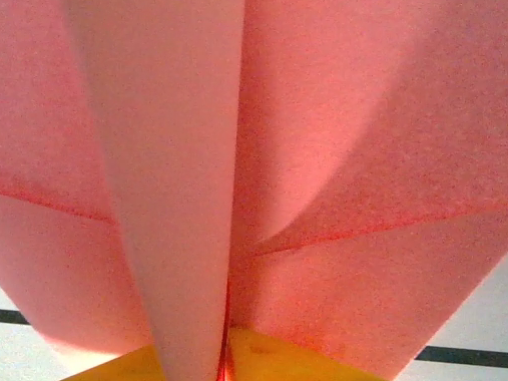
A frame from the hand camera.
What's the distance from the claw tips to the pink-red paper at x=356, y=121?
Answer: 2 in from the fingertips.
